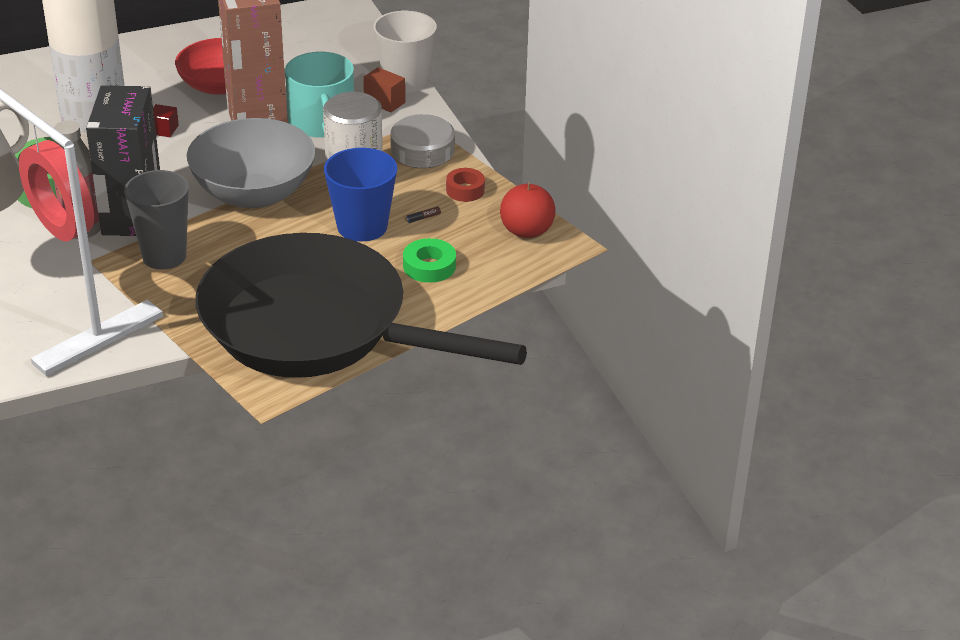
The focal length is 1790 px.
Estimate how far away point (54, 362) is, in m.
2.015
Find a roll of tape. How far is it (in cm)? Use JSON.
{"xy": [43, 194], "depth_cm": 203.1}
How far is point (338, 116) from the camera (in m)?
2.241
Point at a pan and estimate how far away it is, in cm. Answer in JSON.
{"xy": [316, 307], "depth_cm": 211.3}
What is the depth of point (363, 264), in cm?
214.0
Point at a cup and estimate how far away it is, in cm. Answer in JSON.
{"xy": [361, 191], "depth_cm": 215.9}
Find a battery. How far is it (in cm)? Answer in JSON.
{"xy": [423, 214], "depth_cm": 225.4}
